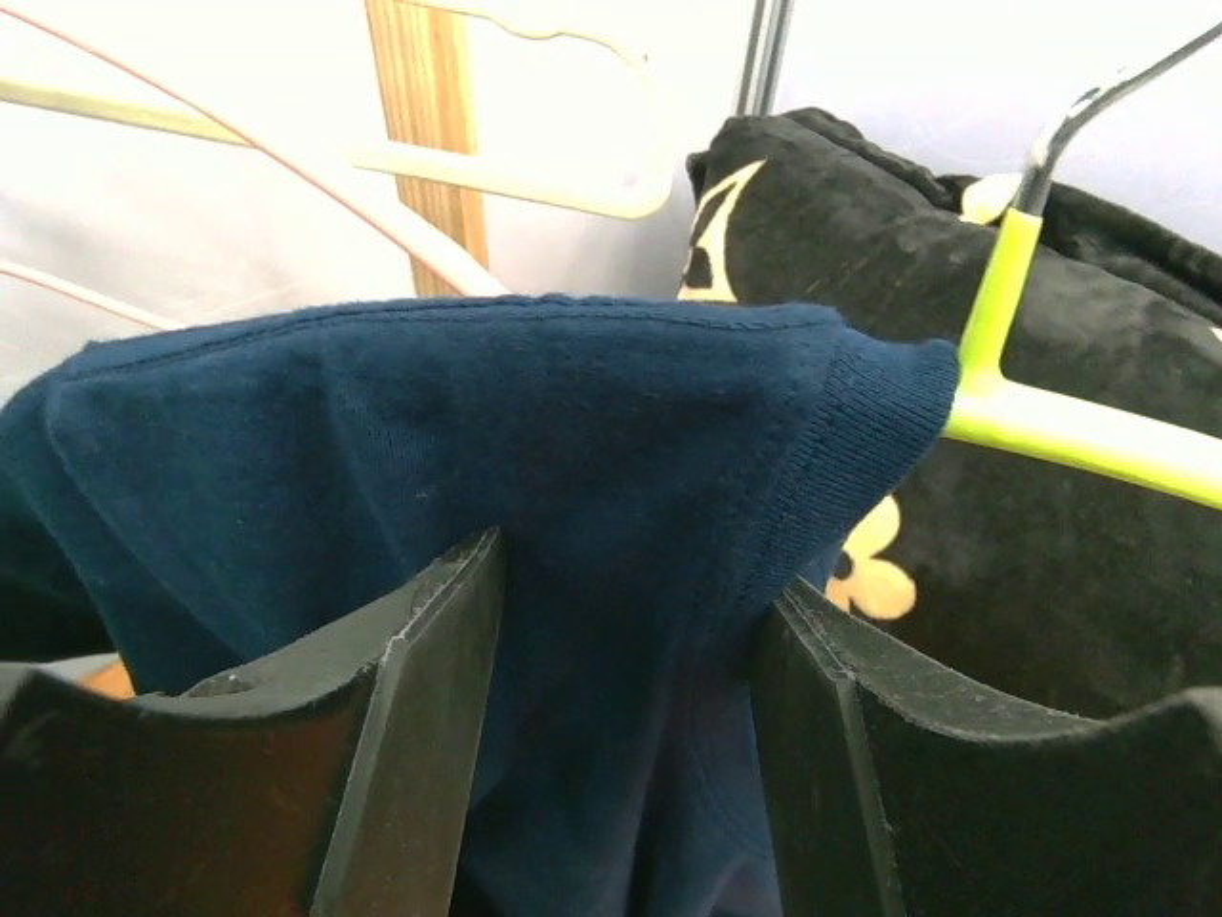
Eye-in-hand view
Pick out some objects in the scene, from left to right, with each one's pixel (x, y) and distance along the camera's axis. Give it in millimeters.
1. beige plastic clothes hanger: [401, 226], 197 mm
2. beige plastic clothes hanger: [652, 188], 265 mm
3. green clothes hanger: [995, 411], 93 mm
4. black floral pillow: [1083, 593], 397 mm

